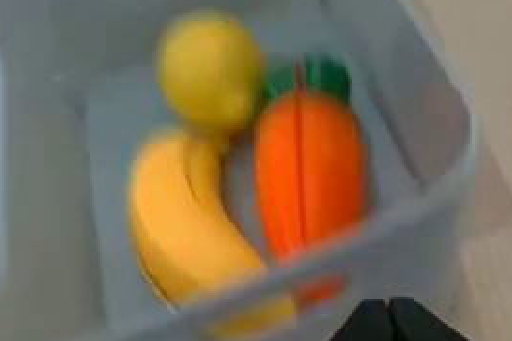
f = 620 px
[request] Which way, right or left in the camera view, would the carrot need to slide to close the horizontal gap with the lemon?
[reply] left
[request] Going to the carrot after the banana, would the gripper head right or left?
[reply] right
